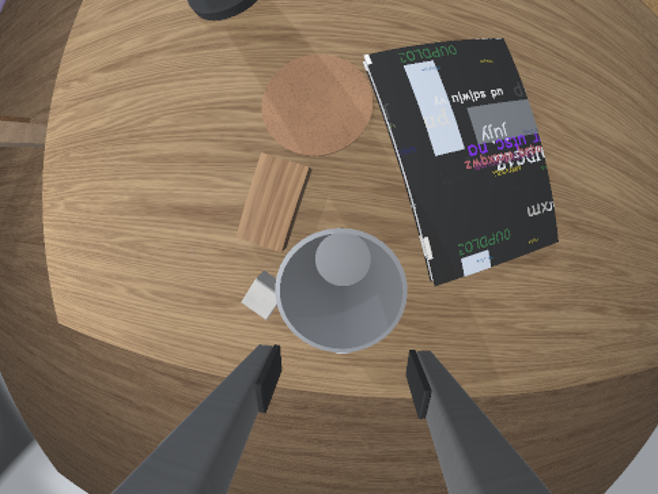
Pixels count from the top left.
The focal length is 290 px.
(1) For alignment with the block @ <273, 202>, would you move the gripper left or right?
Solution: left
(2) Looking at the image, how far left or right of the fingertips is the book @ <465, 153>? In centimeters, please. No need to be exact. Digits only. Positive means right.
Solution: 11
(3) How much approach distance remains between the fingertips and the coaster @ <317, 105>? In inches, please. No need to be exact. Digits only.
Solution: 7
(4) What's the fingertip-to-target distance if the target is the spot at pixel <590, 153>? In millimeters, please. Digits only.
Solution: 370
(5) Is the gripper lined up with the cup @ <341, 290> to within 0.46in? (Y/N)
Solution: N.
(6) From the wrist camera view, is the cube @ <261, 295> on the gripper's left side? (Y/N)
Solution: Y.
